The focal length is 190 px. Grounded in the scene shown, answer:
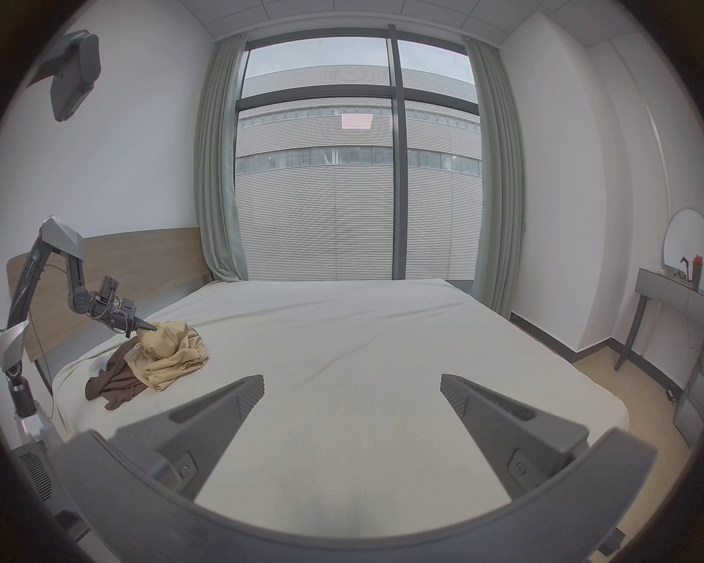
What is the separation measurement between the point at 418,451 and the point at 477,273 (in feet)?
4.970

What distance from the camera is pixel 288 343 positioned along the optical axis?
0.646 m

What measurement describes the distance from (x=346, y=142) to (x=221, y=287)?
1.494 meters

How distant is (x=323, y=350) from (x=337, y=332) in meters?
0.117

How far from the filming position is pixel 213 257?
4.248 feet

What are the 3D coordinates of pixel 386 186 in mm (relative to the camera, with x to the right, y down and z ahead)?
(281, -775, 1428)

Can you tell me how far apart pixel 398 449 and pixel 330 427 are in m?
0.146

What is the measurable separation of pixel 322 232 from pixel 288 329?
0.960m

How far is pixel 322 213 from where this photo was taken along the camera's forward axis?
1455 mm

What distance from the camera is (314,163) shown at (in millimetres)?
1339

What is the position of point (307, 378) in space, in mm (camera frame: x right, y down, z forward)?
(-125, 266, 488)

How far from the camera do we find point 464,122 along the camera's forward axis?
1.196m

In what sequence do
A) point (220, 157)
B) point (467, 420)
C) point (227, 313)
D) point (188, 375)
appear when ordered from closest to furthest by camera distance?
point (467, 420)
point (188, 375)
point (227, 313)
point (220, 157)

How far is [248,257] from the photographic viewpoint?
149.6 cm

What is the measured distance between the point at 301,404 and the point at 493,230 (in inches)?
66.03

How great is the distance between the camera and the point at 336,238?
1516 millimetres

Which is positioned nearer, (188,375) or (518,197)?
(188,375)

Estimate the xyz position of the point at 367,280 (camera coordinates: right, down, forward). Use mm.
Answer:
(123, -13, 1460)

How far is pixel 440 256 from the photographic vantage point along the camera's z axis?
1.482m

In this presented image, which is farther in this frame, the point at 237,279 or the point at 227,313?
the point at 237,279

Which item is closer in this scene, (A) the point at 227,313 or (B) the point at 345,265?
(A) the point at 227,313

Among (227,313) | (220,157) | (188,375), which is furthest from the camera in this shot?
(220,157)

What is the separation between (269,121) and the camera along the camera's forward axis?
1.214m
